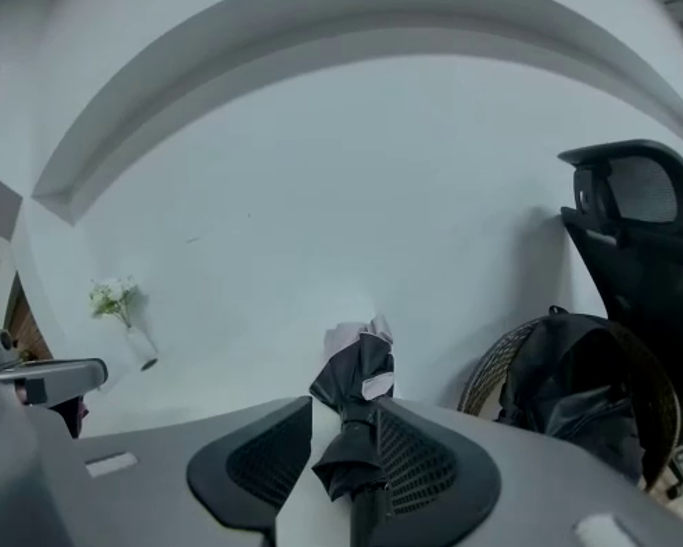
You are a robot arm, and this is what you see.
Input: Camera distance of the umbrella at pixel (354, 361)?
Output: 21.9 centimetres
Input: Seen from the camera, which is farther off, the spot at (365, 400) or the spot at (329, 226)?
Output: The spot at (329, 226)
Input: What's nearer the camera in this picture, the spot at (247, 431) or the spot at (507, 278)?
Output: The spot at (247, 431)
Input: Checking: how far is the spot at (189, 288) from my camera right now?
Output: 50.8 centimetres
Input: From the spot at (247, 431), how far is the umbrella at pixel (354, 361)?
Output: 16.8 centimetres
